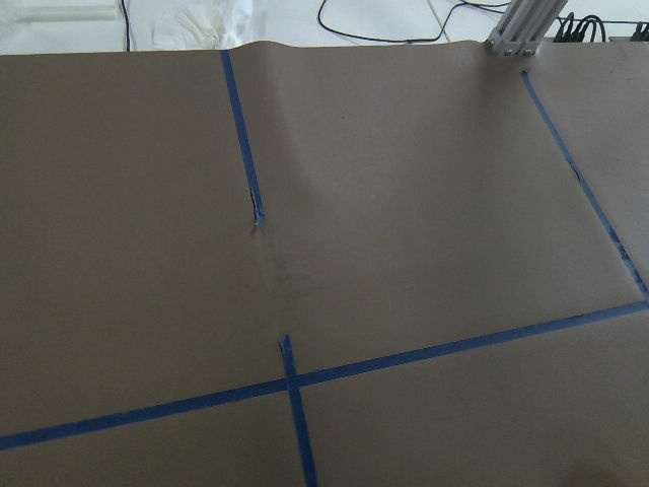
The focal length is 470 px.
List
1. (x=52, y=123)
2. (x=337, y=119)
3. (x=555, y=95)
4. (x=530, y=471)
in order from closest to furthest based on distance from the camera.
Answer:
(x=530, y=471) → (x=52, y=123) → (x=337, y=119) → (x=555, y=95)

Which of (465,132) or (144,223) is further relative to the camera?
(465,132)

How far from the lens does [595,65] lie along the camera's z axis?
69.2cm

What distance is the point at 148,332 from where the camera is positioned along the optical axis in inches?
15.61

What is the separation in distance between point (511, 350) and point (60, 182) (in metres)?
0.46

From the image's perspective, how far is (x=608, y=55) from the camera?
2.332 feet

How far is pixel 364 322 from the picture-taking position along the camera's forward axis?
0.44 m

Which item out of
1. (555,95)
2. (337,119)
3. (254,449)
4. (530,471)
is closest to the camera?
(254,449)

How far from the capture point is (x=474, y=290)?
47.6 centimetres

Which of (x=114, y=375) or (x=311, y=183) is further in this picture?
(x=311, y=183)

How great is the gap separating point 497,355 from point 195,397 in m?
0.28

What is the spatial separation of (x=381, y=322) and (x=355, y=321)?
1.00 inches

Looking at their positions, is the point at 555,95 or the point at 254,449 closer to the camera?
the point at 254,449

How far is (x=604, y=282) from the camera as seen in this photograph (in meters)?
0.51

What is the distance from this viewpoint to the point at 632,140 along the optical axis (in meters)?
0.63

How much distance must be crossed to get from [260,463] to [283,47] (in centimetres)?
46.8

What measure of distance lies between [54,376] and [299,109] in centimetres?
36.2

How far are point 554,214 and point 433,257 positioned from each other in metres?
0.17

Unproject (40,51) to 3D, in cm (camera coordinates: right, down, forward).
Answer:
(-38.8, -26.6, 63.9)

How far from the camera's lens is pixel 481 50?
2.146 feet

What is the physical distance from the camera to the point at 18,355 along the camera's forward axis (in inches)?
14.51

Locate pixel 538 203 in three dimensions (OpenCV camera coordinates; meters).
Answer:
(0.248, -0.050, 0.546)

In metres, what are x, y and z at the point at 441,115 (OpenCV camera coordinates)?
(0.144, -0.162, 0.581)
